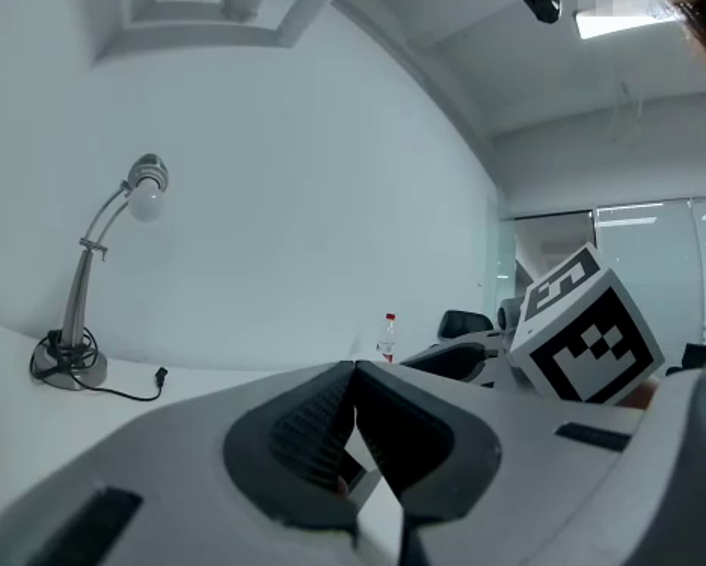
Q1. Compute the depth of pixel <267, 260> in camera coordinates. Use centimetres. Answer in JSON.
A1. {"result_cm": 62.5}

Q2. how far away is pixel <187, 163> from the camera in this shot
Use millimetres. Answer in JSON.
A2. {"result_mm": 455}

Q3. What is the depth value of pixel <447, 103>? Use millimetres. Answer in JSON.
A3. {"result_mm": 1553}

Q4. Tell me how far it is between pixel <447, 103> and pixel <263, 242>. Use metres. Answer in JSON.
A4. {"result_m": 2.050}

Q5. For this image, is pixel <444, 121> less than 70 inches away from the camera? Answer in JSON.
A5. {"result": true}

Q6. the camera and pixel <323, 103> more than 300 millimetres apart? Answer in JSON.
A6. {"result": true}

